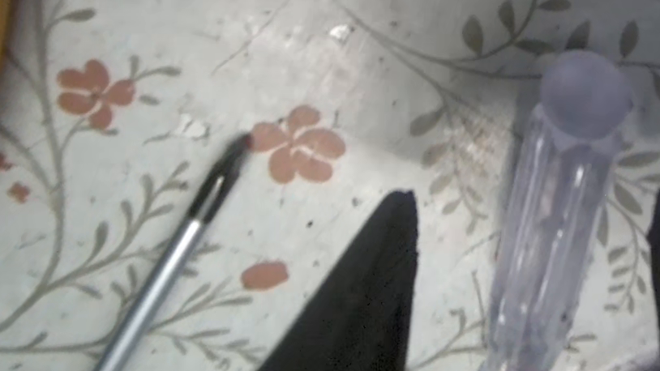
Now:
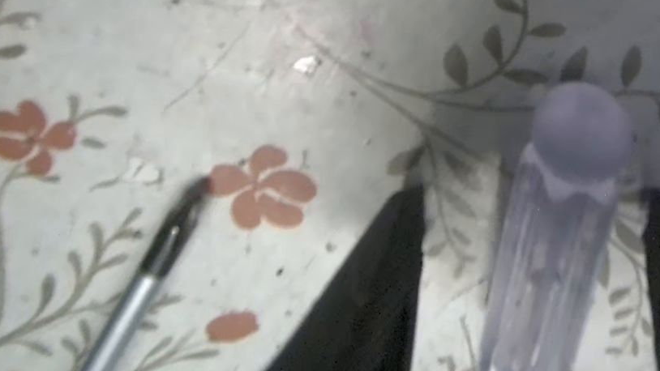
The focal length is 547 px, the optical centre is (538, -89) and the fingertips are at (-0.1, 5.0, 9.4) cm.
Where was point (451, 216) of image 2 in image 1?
[466, 175]
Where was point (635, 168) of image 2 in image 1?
[632, 133]
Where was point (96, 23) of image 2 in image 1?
out of view
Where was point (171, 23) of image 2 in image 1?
out of view
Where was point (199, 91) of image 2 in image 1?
[245, 55]
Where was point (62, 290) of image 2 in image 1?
[114, 237]
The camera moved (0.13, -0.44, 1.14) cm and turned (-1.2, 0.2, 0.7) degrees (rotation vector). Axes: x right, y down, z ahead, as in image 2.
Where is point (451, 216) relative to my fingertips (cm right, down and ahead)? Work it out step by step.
Match in image 1: (466, 175)
Lens distortion: small
Corrected for the turn = (466, 175) rotated by (1.2, -0.2, -0.7) degrees = (468, 162)
Disparity in y = 162 − 216 = -54 px
Pixels from centre = 162 − (-89) = 251 px
Depth = (focal length × move down − pixels from centre × move ahead) ÷ disparity = (547 × (-0.44) − 251 × 1.14) ÷ (-54) = (-240.68 − 286.14) ÷ (-54) = -526.82 ÷ (-54) = 9.8 cm
Right of the camera ≈ -1.5 cm
Down from the camera ≈ 5.1 cm
Offset = (right, down, depth) − fingertips = (-1.5, 5.1, 9.8) − (-0.1, 5.0, 9.4) = (-1.4, 0.1, 0.4) cm
Between the fingers? yes
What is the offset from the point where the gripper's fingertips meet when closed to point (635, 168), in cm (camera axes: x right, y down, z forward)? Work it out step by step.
Match in image 1: (632, 133)
Lens distortion: small
Corrected for the turn = (632, 133) rotated by (1.2, -0.2, -0.7) degrees = (632, 119)
Disparity in y = 119 − 168 = -49 px
Pixels from centre = 119 − (-89) = 208 px
Depth = (focal length × move down − pixels from centre × move ahead) ÷ disparity = (547 × (-0.44) − 208 × 1.14) ÷ (-49) = (-240.68 − 237.12) ÷ (-49) = -477.8 ÷ (-49) = 9.8 cm
Right of the camera ≈ 1.7 cm
Down from the camera ≈ 4.3 cm
Offset = (right, down, depth) − fingertips = (1.7, 4.3, 9.8) − (-0.1, 5.0, 9.4) = (1.8, -0.7, 0.4) cm
Between the fingers? maybe
